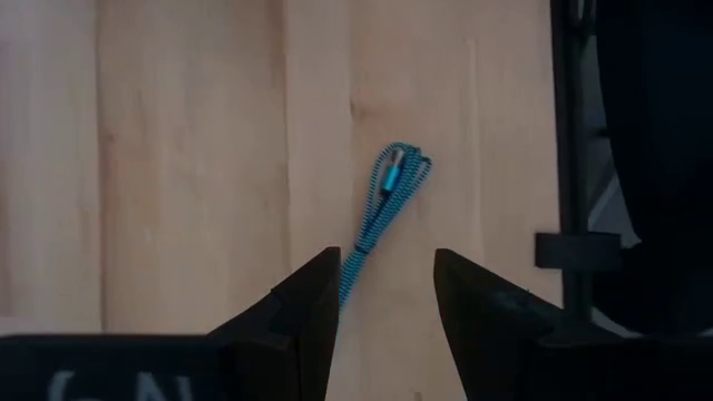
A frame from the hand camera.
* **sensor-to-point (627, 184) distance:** 0.272m.
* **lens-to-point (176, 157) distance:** 0.259m.
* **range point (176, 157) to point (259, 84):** 0.080m.
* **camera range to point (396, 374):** 0.262m.
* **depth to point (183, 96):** 0.259m.
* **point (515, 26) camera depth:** 0.269m.
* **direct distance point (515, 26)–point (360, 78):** 0.124m.
